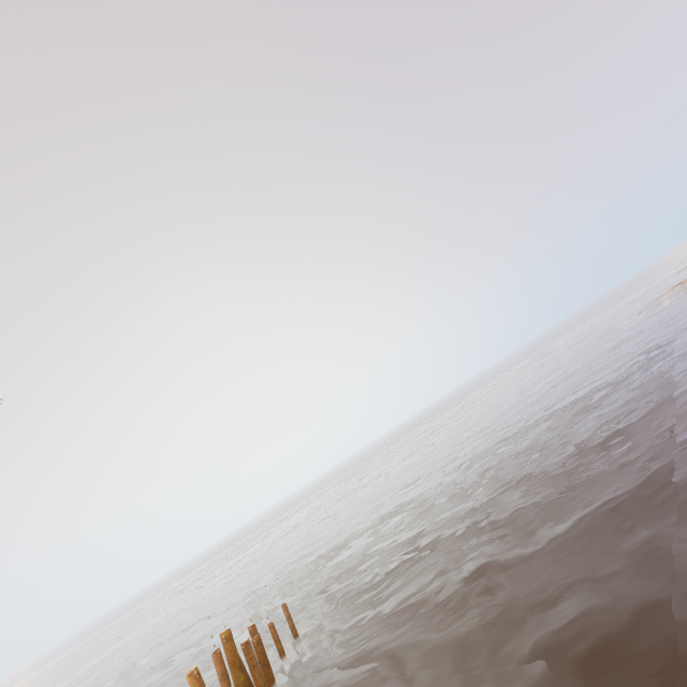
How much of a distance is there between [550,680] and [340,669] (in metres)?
6.57

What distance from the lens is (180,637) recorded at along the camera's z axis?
28031 millimetres

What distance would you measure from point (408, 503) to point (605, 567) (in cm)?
1760

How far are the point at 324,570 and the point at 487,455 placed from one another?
41.8 feet

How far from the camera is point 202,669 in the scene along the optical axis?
17.3 m

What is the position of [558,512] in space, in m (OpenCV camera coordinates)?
(6.78, 5.33, 10.82)

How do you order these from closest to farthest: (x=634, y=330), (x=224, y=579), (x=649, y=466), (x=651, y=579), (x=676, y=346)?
(x=651, y=579)
(x=649, y=466)
(x=676, y=346)
(x=634, y=330)
(x=224, y=579)

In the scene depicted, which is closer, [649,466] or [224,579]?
[649,466]

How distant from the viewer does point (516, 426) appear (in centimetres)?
2625

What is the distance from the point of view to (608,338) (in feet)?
137

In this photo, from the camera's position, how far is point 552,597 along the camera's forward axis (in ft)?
25.0

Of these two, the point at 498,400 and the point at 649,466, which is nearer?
the point at 649,466

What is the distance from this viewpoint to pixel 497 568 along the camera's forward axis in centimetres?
995

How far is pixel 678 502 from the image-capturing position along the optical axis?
8.00 meters

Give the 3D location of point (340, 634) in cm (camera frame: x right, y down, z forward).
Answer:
(-9, 1009, 1189)

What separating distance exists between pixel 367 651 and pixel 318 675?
184cm

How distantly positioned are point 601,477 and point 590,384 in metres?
16.2

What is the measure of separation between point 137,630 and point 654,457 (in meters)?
70.2

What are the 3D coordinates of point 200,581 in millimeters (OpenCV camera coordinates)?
(-28291, 46939, 67812)

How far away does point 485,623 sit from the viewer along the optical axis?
26.6 ft

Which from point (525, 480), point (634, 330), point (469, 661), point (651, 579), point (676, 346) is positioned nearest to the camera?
point (651, 579)

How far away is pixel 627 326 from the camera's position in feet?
136

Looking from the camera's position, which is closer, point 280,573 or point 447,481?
point 447,481
